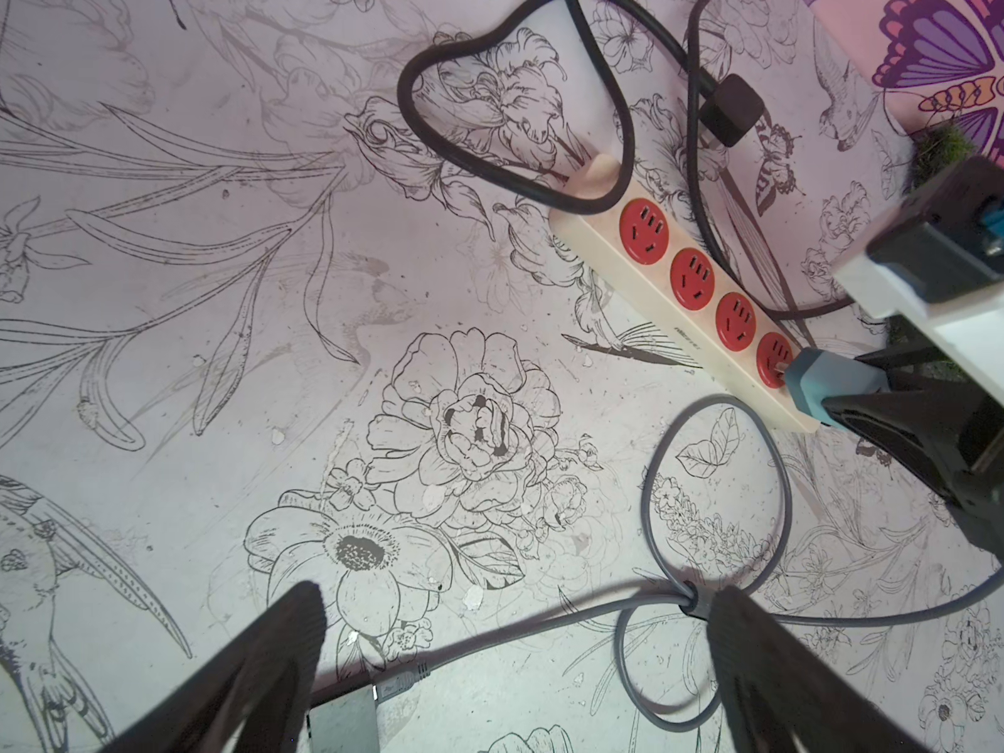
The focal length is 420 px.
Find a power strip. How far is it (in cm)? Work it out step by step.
Position in the image: (634, 246)
Endpoints: (669, 335), (725, 273)
Apparent size = sqrt((725 - 669)^2 + (335 - 273)^2) = 84 px
Physical size: about 5.3 cm
Depth = focal length * physical size / apparent size = 420 * 5.3 / 84 = 26.5 cm
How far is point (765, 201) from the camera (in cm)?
34.9
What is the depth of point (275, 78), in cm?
20.1
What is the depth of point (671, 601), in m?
0.284
